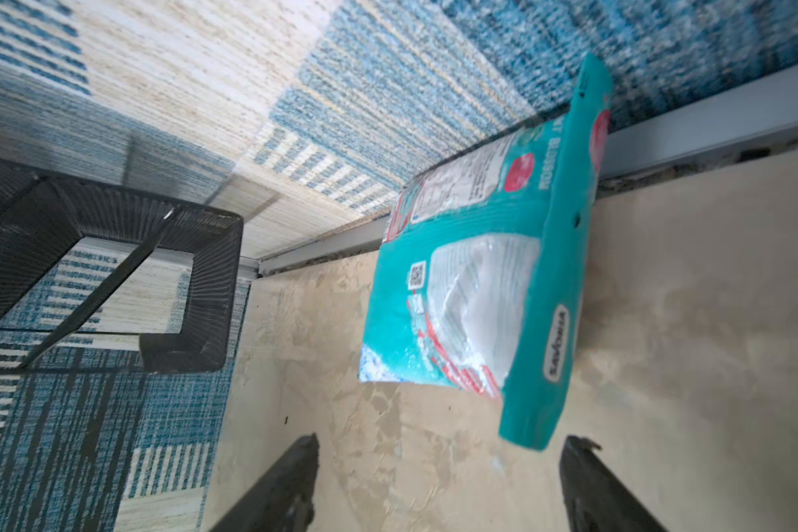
Does the direction the gripper faces take it within 31 mm of the teal packet? (Y/N)

Y

Tell me how far into the scene the teal packet sits, measured from the camera. Answer in millimeters.

131 mm

